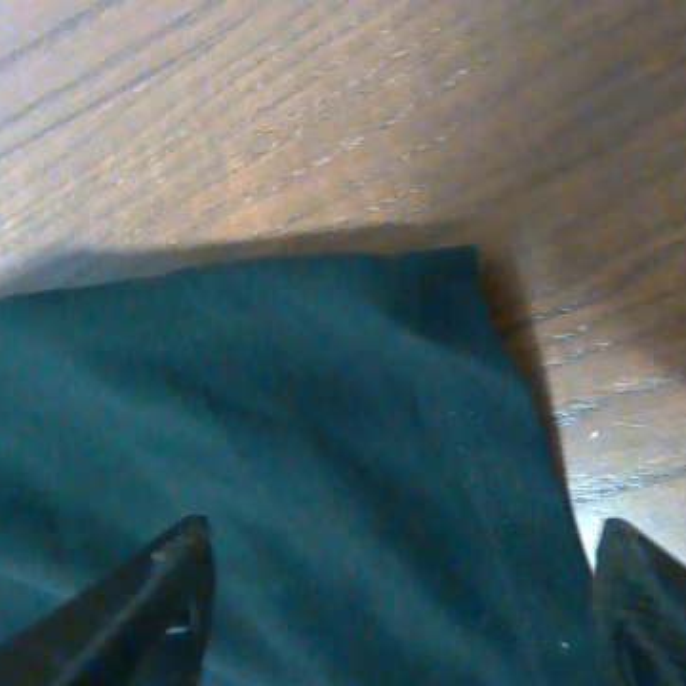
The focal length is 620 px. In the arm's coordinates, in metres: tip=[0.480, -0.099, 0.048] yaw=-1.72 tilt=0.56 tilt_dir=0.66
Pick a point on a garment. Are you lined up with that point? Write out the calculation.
Garment: at (284, 397)
Going straight down, the gripper lands at: (500, 477)
Offset right in the picture ≈ -0.058 m
Offset up in the picture ≈ 0.016 m
Picture right, in the arm's axes = (cos(yaw), sin(yaw)) = (cos(-1.72), sin(-1.72)) = (-0.149, -0.989)
Picture up, in the arm's axes = (-sin(yaw), cos(yaw)) = (0.989, -0.149)
Move = offset right × picture right + offset up × picture up = -0.058 × (-0.149, -0.989) + 0.016 × (0.989, -0.149) = (0.024, 0.055) m
Goal = tip + move = (0.480, -0.099) + (0.024, 0.055) = (0.504, -0.044) m
Distance to move = √(0.024² + 0.055²) = 0.060 m
Lined up (within 0.02 m)? 0.060 ≥ 0.02, so no
